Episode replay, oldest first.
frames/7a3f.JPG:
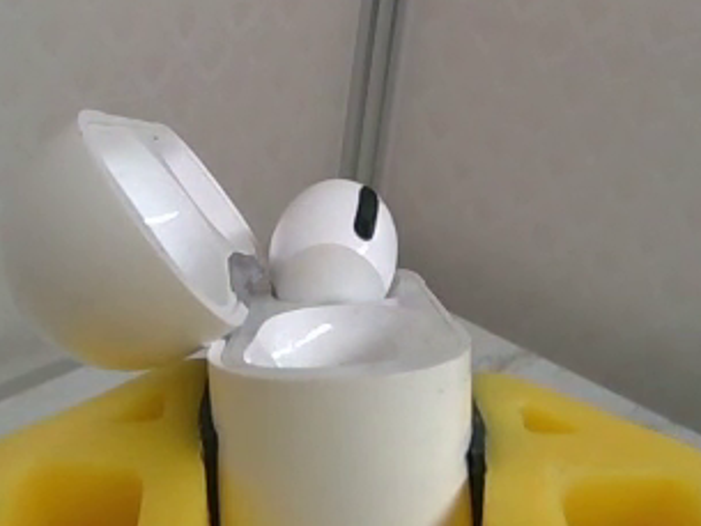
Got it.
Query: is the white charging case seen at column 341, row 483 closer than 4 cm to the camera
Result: no
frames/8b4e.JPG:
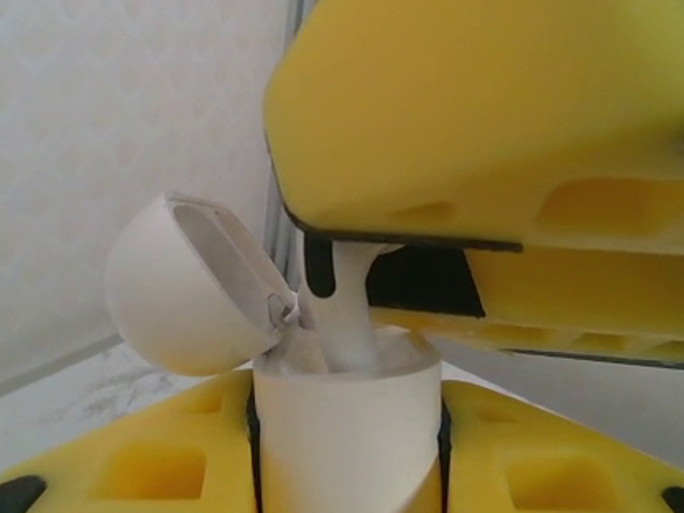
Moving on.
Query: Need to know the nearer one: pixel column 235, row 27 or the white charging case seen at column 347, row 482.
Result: the white charging case seen at column 347, row 482
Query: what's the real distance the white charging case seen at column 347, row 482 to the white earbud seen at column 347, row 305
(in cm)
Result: 1.9 cm
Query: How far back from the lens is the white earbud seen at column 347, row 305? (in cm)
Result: 7.4 cm
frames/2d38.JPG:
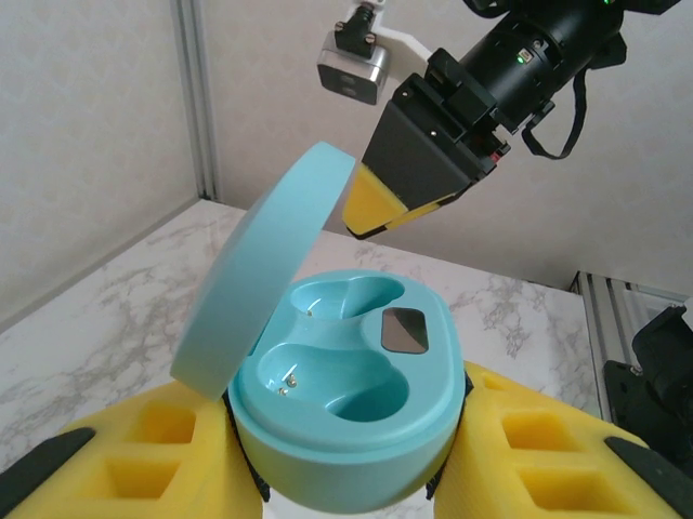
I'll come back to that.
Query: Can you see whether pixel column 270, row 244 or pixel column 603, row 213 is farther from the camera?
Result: pixel column 603, row 213
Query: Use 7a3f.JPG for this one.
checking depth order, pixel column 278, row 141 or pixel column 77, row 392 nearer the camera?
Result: pixel column 77, row 392
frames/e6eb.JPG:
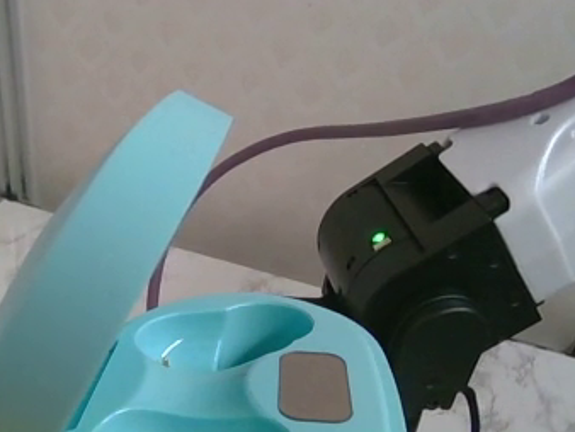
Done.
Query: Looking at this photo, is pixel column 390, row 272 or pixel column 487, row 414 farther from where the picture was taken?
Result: pixel column 487, row 414
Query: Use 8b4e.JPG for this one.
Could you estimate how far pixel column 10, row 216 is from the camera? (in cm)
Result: 56.0 cm
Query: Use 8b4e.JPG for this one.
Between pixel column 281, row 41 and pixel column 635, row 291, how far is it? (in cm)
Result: 75.7 cm
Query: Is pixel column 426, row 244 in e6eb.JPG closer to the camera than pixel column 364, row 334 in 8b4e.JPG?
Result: no
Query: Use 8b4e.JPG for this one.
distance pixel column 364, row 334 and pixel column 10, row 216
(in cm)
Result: 56.8 cm
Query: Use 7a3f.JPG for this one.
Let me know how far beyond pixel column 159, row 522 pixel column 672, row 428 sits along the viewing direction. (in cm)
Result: 70.4 cm
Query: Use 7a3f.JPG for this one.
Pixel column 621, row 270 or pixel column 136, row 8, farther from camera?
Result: pixel column 621, row 270
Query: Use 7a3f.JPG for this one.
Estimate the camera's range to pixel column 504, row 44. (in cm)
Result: 84.7 cm
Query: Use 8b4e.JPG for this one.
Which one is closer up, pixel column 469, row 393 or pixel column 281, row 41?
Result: pixel column 469, row 393
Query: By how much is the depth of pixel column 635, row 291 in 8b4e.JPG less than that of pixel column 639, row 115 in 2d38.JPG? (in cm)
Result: 49.2 cm
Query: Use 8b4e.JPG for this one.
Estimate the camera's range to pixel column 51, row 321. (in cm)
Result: 64.5 cm
